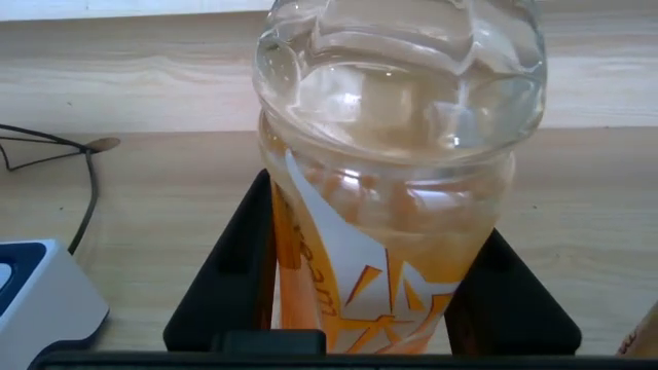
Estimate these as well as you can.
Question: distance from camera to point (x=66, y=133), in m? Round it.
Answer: 0.49 metres.

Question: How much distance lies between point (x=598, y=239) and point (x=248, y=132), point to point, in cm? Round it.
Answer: 40 centimetres.

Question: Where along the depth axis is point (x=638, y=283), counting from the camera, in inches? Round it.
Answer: 9 inches.

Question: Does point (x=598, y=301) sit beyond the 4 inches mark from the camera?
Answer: Yes.

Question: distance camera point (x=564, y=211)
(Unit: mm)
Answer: 295 millimetres.

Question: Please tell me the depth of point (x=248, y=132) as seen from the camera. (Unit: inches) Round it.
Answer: 18 inches.

